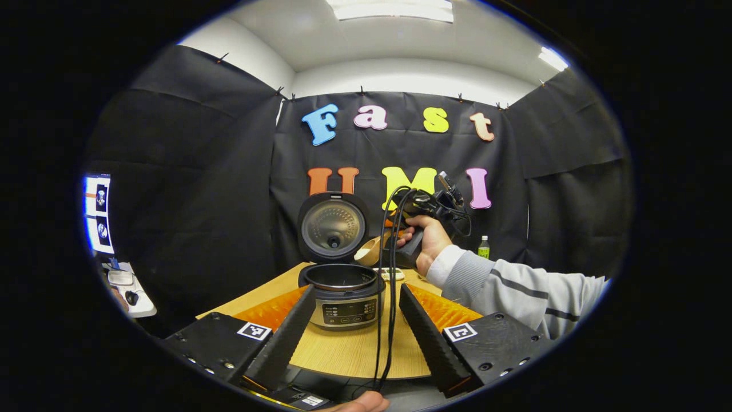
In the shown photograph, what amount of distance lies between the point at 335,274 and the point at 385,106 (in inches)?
44.81

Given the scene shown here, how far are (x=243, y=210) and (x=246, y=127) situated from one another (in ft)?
1.786

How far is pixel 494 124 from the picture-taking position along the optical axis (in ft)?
3.080

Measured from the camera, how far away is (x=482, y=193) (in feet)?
3.050

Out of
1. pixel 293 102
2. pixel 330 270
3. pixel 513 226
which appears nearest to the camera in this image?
pixel 330 270

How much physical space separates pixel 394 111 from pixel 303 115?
628 mm

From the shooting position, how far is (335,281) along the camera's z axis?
50.7 cm

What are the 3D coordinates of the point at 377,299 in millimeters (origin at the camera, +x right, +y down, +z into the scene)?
(28, 220, 347)

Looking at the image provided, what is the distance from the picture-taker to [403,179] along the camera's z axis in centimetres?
100.3

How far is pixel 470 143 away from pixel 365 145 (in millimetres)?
671

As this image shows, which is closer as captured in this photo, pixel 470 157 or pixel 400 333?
pixel 400 333

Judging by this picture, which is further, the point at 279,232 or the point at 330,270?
the point at 279,232

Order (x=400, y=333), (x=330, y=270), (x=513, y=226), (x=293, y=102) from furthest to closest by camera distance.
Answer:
(x=293, y=102), (x=513, y=226), (x=330, y=270), (x=400, y=333)

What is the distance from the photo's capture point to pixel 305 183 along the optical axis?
1034 millimetres

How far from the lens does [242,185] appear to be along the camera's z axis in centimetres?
82.3

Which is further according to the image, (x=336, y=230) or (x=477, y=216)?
(x=477, y=216)

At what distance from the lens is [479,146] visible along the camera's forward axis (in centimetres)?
96.2

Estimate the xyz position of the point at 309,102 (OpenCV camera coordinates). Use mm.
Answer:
(-400, -885, 1078)

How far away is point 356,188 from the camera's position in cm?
101.1

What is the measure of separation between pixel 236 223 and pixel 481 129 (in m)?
1.646

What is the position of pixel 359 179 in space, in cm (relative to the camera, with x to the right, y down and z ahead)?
(-2.8, -18.5, 101.4)

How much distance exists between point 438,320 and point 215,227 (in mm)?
970

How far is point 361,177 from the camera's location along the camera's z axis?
1016 millimetres
